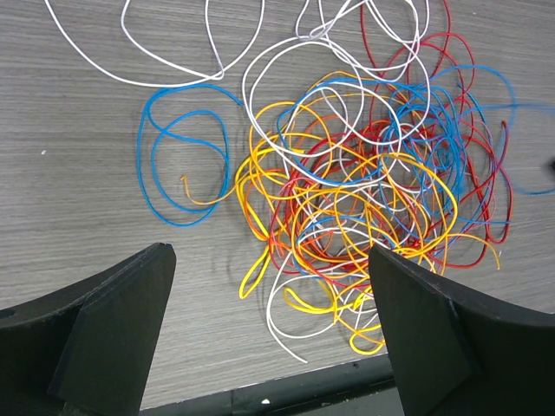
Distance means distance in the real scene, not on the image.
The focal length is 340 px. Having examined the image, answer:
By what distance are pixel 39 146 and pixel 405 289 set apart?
262mm

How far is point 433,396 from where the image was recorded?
0.292 feet

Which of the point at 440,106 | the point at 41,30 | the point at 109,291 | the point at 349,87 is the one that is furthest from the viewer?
the point at 440,106

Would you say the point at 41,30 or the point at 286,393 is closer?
the point at 41,30

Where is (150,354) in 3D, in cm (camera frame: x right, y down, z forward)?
(-4.5, 5.2, 12.0)

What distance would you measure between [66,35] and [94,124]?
0.063 metres

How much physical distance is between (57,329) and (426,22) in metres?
0.404

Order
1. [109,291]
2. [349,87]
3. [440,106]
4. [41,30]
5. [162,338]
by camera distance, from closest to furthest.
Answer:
[109,291] → [41,30] → [162,338] → [349,87] → [440,106]

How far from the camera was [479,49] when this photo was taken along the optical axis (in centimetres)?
37.5

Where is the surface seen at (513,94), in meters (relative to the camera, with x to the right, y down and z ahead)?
(0.280, -0.138, 0.400)

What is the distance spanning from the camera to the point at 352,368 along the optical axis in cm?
38.0

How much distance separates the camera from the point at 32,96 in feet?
0.783

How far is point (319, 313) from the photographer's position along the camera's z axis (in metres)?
0.338

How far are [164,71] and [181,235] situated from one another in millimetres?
132

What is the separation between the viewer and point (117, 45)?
254 millimetres

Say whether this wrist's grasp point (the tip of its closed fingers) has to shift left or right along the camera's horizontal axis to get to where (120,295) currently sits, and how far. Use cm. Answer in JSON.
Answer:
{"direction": "left", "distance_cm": 4.2}

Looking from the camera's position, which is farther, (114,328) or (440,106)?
(440,106)

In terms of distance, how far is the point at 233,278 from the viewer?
0.995 ft

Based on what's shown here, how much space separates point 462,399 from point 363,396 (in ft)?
1.097

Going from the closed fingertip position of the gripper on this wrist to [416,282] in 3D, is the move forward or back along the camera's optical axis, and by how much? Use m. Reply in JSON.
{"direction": "back", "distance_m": 0.051}

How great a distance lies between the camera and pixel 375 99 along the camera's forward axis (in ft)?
1.099

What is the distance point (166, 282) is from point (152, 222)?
0.491ft

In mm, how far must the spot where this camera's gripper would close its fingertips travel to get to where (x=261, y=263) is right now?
166

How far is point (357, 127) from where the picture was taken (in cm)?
33.1

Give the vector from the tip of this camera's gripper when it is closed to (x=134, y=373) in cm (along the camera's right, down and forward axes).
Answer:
(-4.2, 3.4, -4.2)

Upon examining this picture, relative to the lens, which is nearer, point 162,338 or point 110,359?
point 110,359

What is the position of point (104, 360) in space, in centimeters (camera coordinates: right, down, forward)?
(-4.6, 3.9, 8.8)
